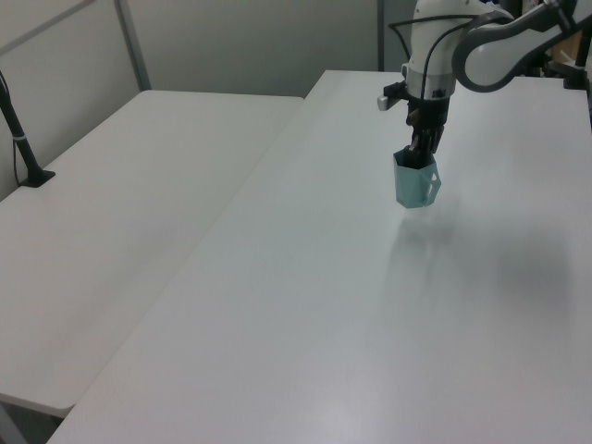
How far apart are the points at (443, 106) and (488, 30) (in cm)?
18.8
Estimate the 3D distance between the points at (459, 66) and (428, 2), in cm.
12.8
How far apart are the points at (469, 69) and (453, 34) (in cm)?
10.5
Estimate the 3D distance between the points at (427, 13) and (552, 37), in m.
0.203
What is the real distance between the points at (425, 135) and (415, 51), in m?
0.167
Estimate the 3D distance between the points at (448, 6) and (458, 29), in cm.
4.5
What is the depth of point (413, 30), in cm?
97.2
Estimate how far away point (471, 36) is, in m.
0.875
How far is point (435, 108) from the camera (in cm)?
103.2
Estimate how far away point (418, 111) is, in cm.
104.5
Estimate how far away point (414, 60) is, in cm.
99.8
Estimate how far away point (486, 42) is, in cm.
85.8
